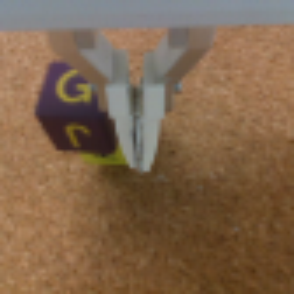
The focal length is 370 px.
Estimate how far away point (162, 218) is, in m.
0.220
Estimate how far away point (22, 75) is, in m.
0.287
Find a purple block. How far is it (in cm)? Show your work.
Location: (68, 110)
Edge pixels: (47, 74), (92, 149)
Size in the image = sqrt((92 - 47)**2 + (149 - 74)**2) = 87 px
True size ~ 4.5 cm
Depth = focal length * true size / size in the image = 370 * 4.5 / 87 = 19.1 cm
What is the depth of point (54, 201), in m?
0.230
